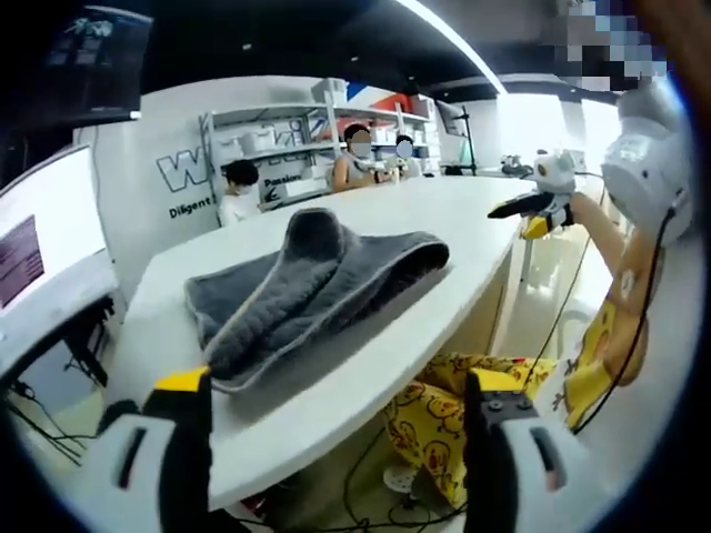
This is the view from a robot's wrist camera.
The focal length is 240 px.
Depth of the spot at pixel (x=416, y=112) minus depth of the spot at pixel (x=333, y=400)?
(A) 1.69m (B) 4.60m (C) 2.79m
(B)
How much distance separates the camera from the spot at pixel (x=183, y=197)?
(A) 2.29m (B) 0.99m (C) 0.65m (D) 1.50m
(A)
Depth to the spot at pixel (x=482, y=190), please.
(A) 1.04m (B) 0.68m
(A)
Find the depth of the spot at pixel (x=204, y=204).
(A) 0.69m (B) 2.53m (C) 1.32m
(B)
